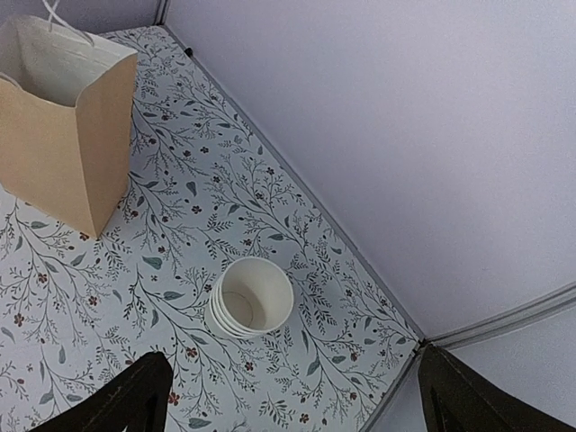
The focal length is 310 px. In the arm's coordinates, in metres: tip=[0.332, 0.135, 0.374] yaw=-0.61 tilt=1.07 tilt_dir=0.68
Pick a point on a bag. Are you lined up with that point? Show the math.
Bag: at (67, 96)
Where the gripper would land, going straight down: (176, 377)
Error right in the image ≈ -0.229 m
Error up in the image ≈ 0.298 m
Image right, in the arm's axes = (cos(yaw), sin(yaw)) = (cos(-0.61), sin(-0.61)) = (0.820, -0.573)
Image up, in the arm's axes = (-sin(yaw), cos(yaw)) = (0.573, 0.820)
Move = error right × image right + error up × image up = -0.229 × (0.820, -0.573) + 0.298 × (0.573, 0.820) = (-0.017, 0.376) m
New position = tip + move = (0.332, 0.135) + (-0.017, 0.376) = (0.315, 0.511) m
Length of the move = √((-0.017)² + 0.376²) = 0.376 m
Lined up (within 0.02 m)? 0.376 ≥ 0.02, so no
